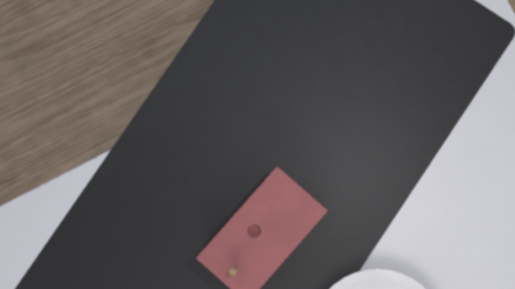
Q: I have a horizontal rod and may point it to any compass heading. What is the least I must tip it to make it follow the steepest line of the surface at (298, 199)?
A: approx. 0 deg
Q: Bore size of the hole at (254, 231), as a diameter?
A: approx. 0.013 meters
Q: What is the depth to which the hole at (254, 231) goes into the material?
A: approx. 0.007 meters
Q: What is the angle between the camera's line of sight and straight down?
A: approx. 10 deg
